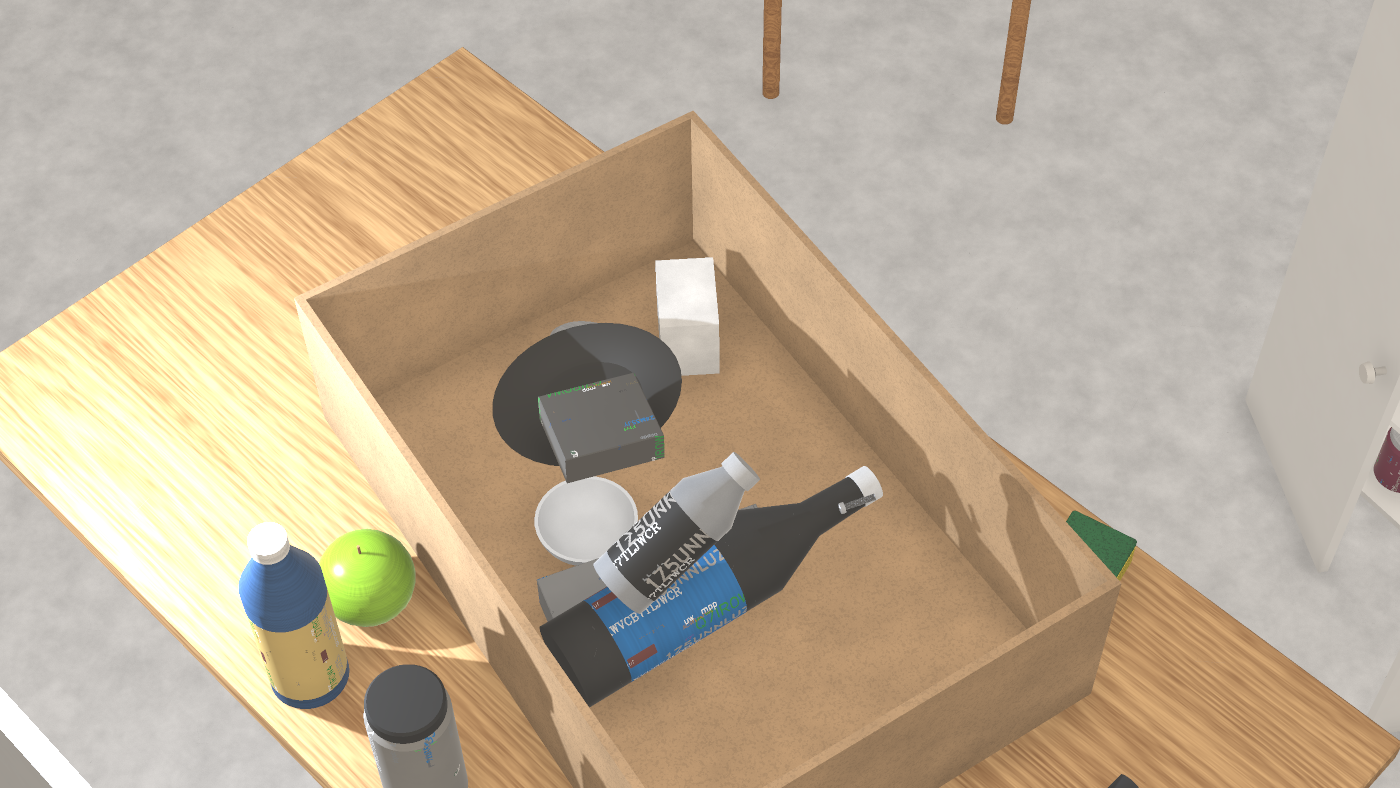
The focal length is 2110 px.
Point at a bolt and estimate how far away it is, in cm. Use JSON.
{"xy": [855, 503], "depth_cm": 173.4}
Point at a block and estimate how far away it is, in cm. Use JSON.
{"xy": [689, 313], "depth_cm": 188.8}
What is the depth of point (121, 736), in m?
2.744
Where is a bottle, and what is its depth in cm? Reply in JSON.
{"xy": [675, 533], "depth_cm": 162.1}
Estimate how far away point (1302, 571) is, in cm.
287.7
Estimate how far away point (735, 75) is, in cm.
346.8
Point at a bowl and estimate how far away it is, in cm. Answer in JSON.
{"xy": [584, 518], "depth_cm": 183.7}
